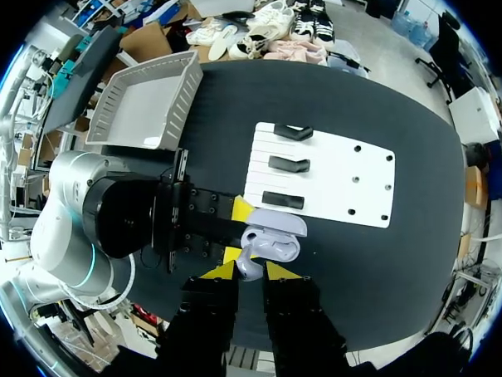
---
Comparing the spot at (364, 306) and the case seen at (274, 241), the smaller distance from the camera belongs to the case seen at (274, 241).
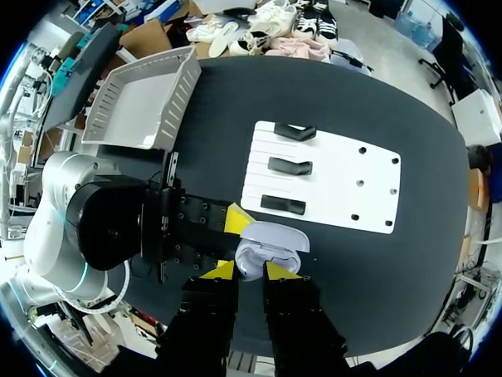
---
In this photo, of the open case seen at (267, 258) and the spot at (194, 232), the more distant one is the spot at (194, 232).
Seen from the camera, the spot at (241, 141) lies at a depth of 31.4 cm.
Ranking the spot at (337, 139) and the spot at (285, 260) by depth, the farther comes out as the spot at (337, 139).
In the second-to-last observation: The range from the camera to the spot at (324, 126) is 31.0 cm.
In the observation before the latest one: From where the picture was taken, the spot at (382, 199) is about 27.4 cm away.
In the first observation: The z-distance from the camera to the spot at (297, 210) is 30.1 cm.
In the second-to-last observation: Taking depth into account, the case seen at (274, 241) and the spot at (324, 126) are 27.1 cm apart.
